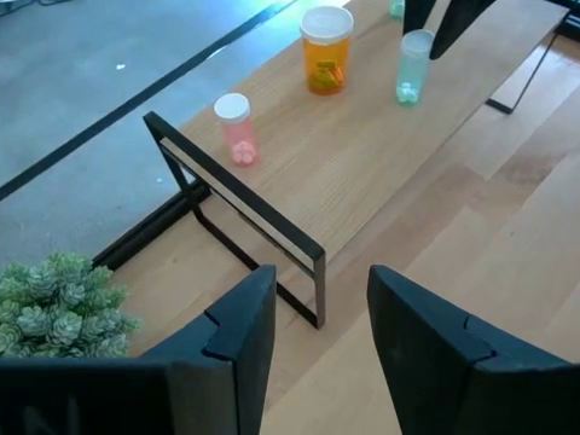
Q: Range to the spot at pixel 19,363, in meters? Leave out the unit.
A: 0.034
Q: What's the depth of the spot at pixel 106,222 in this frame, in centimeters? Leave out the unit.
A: 136.6
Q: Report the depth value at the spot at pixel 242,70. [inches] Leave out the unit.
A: 68.5
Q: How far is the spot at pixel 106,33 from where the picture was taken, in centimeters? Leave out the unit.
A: 193.5
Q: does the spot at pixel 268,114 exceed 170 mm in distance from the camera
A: Yes
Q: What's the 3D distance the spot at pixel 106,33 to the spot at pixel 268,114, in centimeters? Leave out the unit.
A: 198.7
